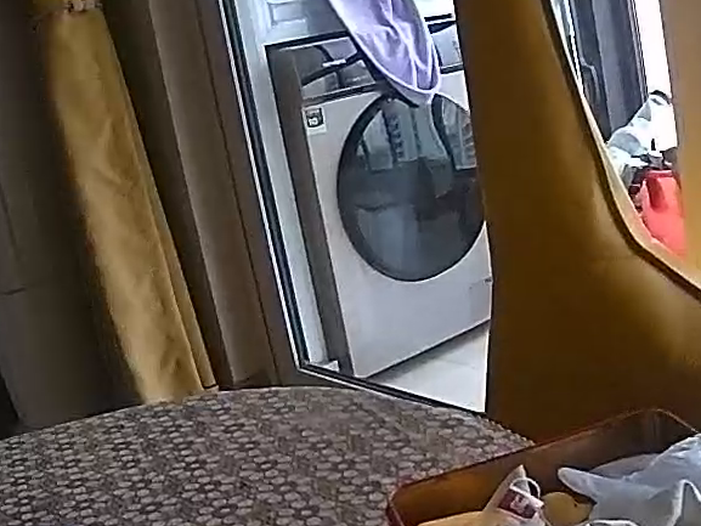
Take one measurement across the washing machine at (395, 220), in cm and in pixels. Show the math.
Actual size ≈ 72.7 cm
Opposite edges: (365, 65), (421, 352)
Size in pixels = sqrt((421 - 365)^2 + (352 - 65)^2) = 292 px
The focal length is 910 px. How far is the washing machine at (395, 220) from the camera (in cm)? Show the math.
Depth = focal length * actual size / size in pixels = 910 * 72.7 / 292 = 226.6 cm
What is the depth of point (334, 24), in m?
2.024
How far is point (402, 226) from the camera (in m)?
2.210
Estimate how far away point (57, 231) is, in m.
1.917
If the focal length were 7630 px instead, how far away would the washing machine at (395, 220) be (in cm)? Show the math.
Depth = focal length * actual size / size in pixels = 7630 * 72.7 / 292 = 1899.7 cm
